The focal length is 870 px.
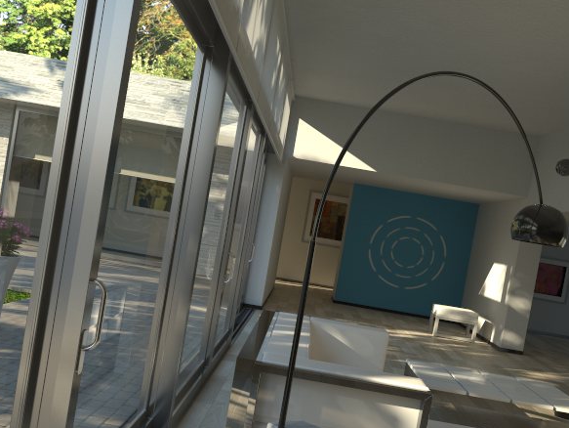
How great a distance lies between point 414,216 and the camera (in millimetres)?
15623

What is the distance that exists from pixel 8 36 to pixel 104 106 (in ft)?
2.10

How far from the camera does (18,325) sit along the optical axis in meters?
2.50

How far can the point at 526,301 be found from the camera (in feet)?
39.8

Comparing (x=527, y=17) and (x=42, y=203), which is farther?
(x=527, y=17)

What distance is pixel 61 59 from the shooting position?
2.53 meters

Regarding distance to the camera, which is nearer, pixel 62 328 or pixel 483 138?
pixel 62 328

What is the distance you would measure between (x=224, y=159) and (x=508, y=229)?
8279 mm

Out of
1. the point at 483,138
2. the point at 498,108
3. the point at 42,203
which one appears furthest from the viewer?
the point at 483,138

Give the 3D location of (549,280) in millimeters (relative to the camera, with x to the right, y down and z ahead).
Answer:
(5106, 1288, 16607)

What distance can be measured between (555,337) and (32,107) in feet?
50.6

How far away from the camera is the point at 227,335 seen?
8.28m

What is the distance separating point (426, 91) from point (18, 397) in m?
8.19

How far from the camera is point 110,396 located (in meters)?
3.57

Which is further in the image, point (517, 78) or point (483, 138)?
point (483, 138)

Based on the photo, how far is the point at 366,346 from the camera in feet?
18.8

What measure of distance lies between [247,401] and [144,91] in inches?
55.5

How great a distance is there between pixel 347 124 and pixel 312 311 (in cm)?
301

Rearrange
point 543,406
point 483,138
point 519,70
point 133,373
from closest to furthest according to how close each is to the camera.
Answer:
point 133,373
point 543,406
point 519,70
point 483,138

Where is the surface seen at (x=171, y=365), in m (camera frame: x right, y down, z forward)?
(-0.60, 0.81, 4.58)

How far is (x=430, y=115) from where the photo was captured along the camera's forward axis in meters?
11.9

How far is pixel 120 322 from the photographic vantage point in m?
3.53

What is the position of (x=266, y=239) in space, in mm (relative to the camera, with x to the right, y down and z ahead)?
(-249, 369, 12250)
